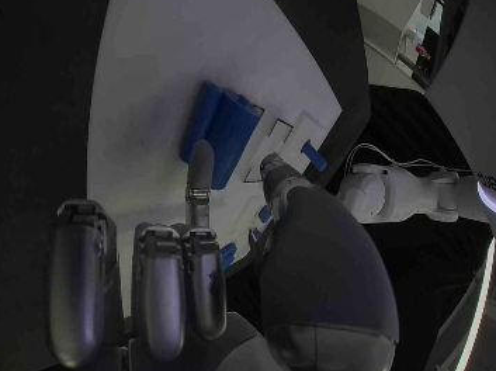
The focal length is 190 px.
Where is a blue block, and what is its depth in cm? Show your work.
Location: (222, 120)
Opposite edges: (206, 132), (241, 149)
Apparent size = √((241 − 206)² + (149 − 132)²) = 39 px
True size ≈ 2.7 cm
Distance = focal length × true size ÷ apparent size = 190 × 2.7 ÷ 39 = 13.2 cm
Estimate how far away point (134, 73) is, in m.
0.09
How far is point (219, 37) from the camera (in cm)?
10.6
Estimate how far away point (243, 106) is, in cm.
12.2
